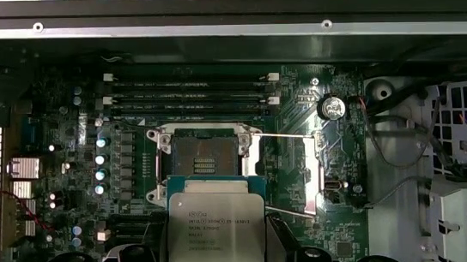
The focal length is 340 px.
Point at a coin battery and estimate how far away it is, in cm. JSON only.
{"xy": [334, 107], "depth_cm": 29.6}
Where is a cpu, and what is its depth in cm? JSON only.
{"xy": [215, 241], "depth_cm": 14.5}
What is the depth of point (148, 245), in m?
0.120
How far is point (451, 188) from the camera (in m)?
0.221
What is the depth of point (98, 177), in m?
0.296
